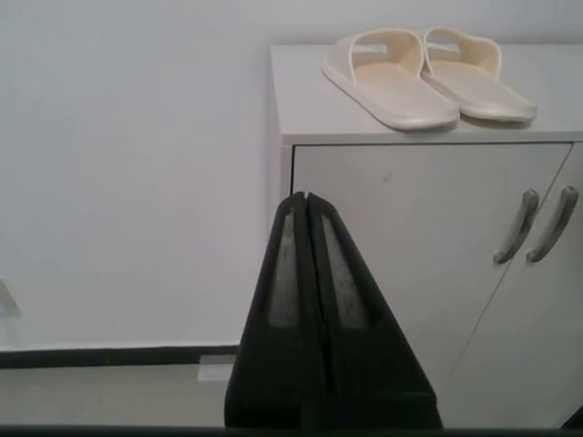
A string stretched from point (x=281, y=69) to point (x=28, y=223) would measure 0.466 m.
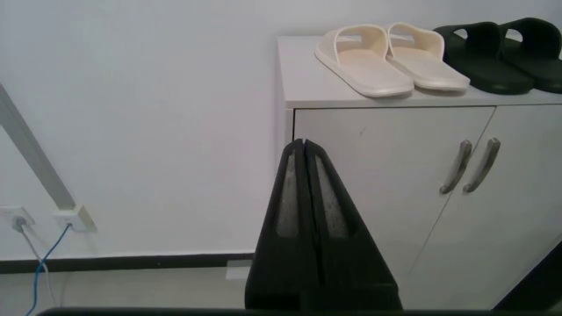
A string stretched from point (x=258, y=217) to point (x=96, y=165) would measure 0.380 m.
